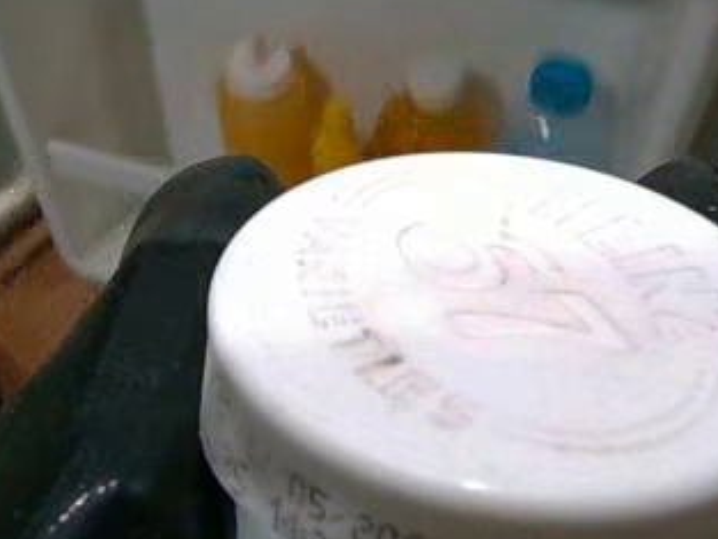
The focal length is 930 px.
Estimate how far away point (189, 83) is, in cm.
59.1
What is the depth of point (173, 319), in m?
0.07
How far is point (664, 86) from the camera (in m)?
0.40
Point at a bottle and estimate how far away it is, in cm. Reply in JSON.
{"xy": [271, 92], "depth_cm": 47.9}
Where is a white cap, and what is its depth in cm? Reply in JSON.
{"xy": [510, 395], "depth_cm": 5.6}
